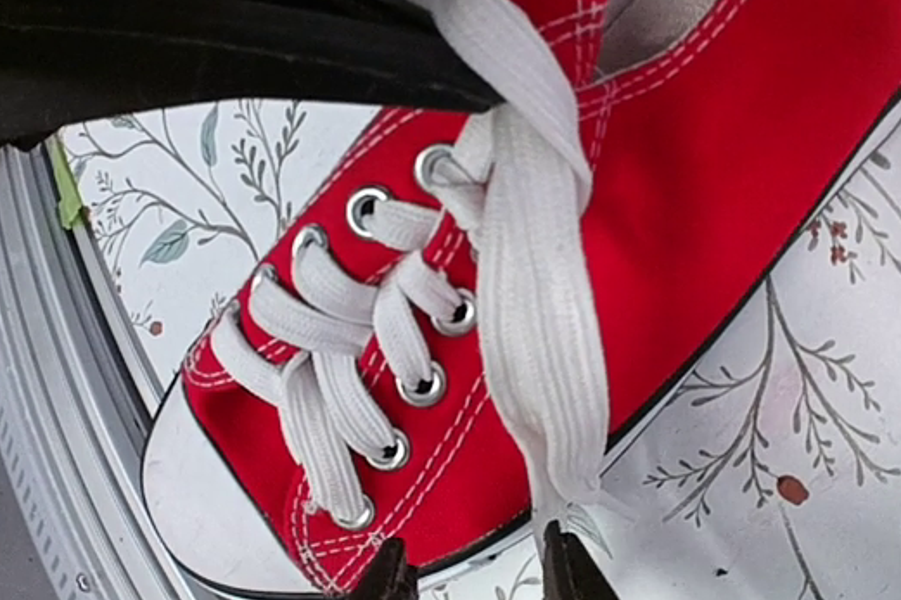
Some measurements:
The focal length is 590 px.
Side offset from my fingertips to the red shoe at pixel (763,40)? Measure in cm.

I'd say 5.0 centimetres right.

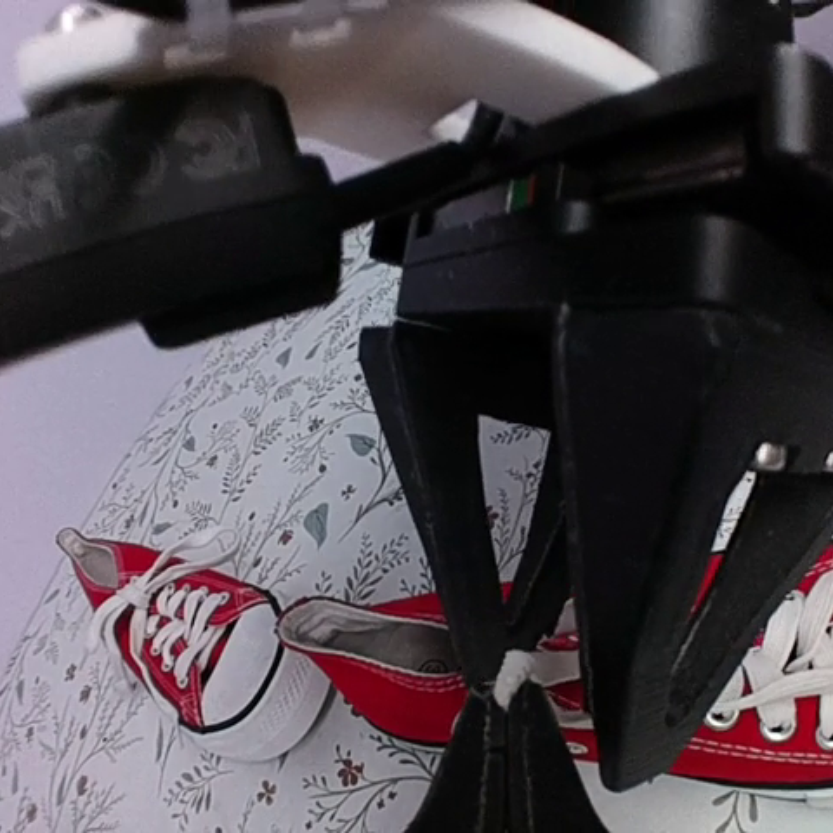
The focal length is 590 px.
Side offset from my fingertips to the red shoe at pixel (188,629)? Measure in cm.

I'd say 16.1 centimetres left.

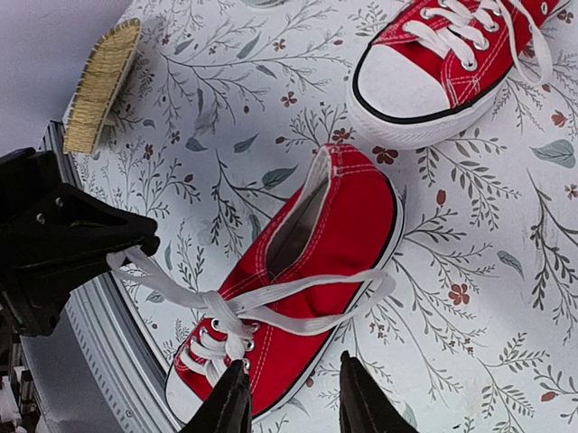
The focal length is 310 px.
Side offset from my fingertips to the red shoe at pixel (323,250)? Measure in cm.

I'd say 1.7 centimetres right.

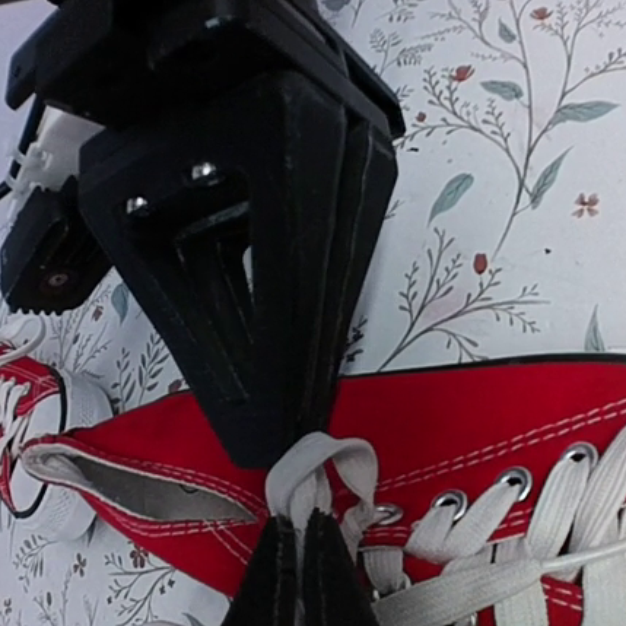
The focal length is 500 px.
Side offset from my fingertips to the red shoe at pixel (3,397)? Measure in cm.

I'd say 16.2 centimetres left.

